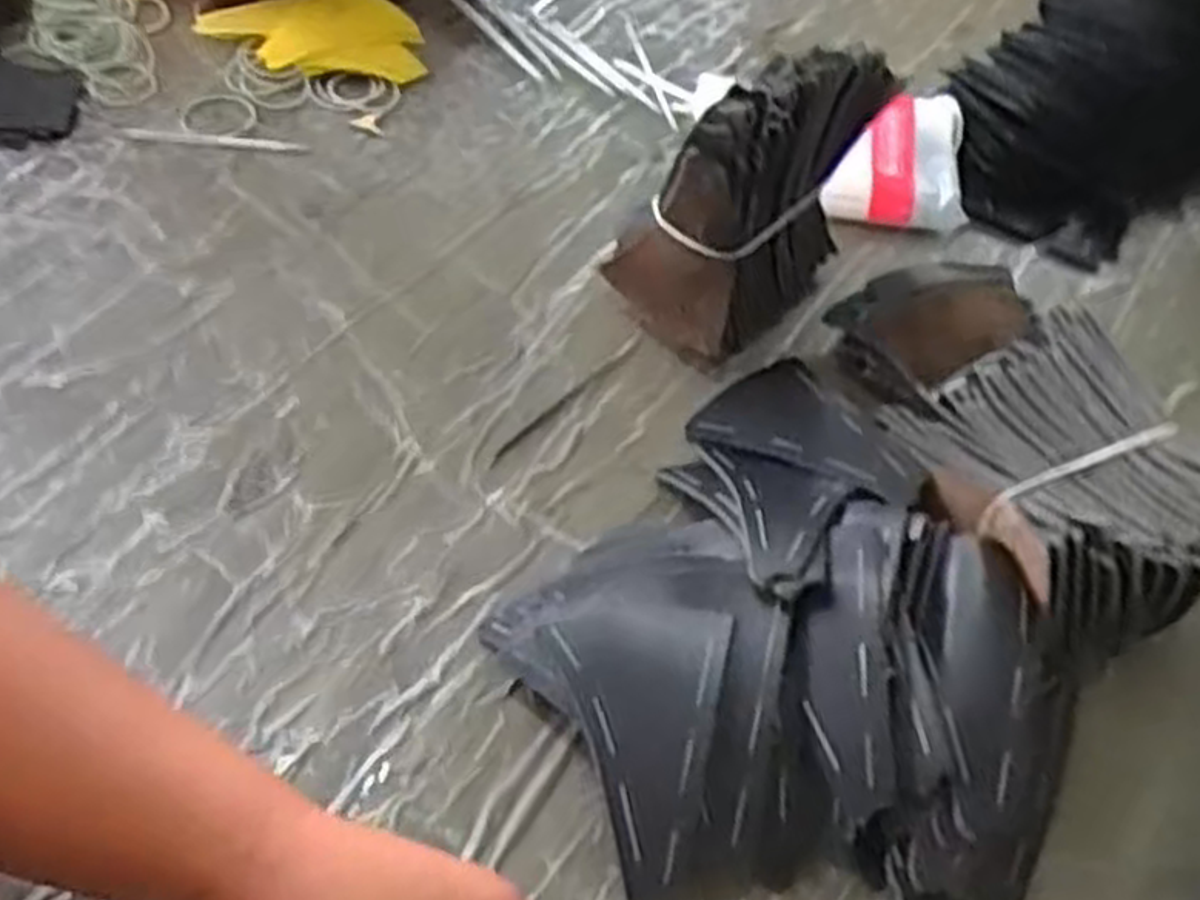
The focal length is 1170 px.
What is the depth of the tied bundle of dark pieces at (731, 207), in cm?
65.1
